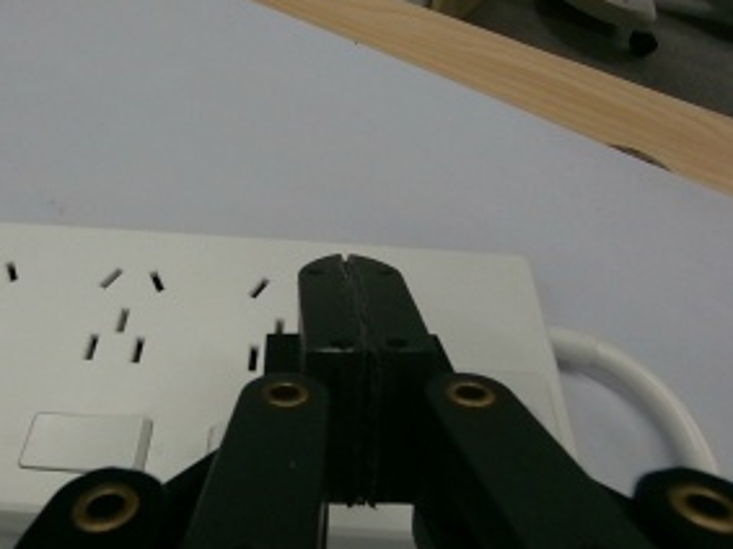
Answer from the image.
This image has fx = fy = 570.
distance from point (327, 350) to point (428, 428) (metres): 0.017
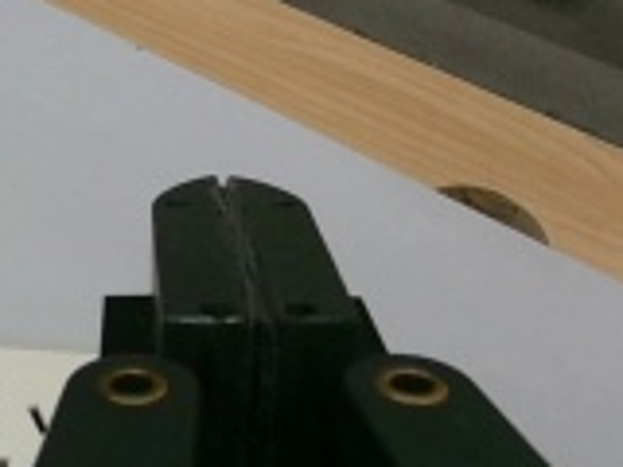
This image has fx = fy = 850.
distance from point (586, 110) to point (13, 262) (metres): 1.314
